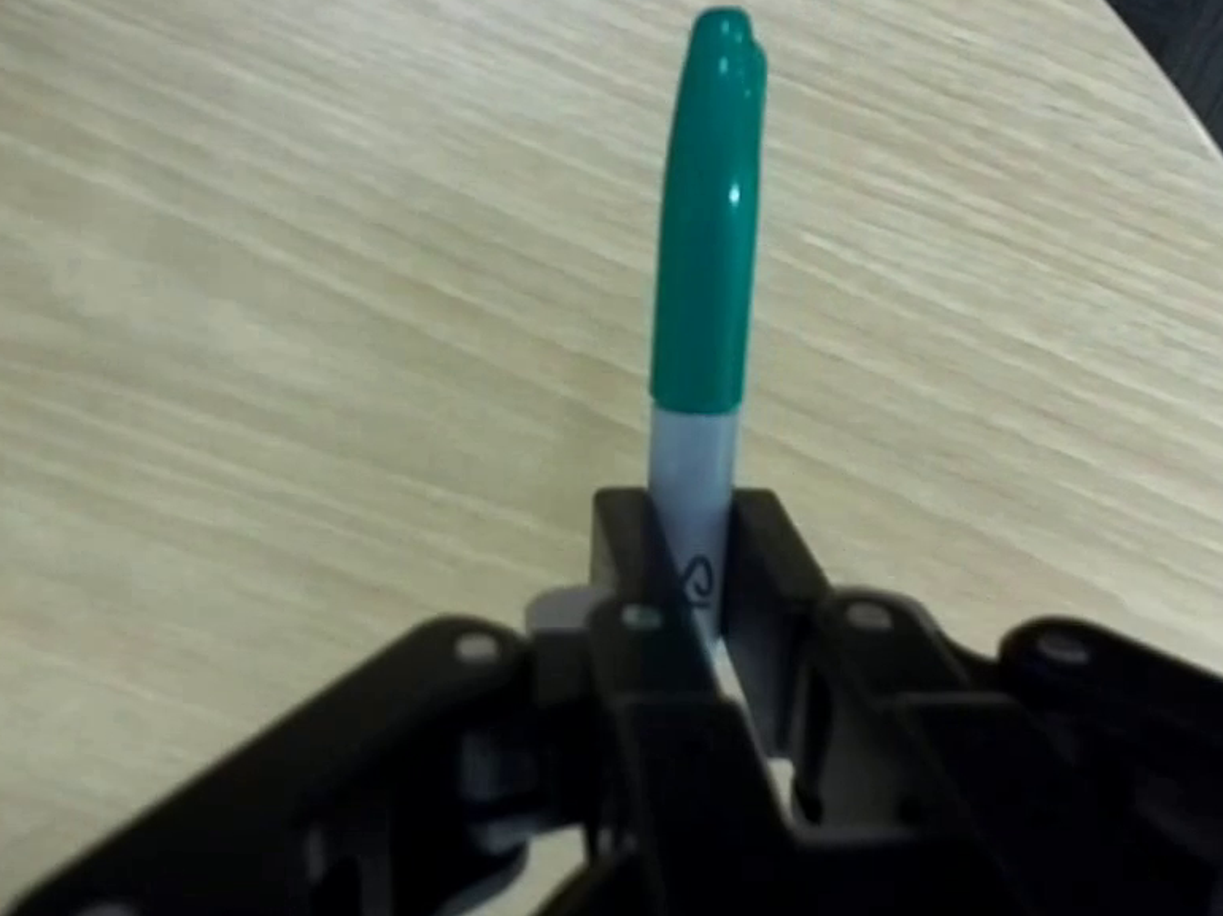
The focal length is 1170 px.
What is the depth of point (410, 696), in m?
0.11
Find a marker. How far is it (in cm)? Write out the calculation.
Pixel: (720, 105)
Edges: (655, 322), (748, 328)
Size in the image = √((748 − 655)² + (328 − 322)²) = 93 px
Physical size ≈ 1.2 cm
Depth = focal length × physical size / size in the image = 1170 × 1.2 / 93 = 15.1 cm
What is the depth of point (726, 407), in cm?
15.5
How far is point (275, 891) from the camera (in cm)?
8.9
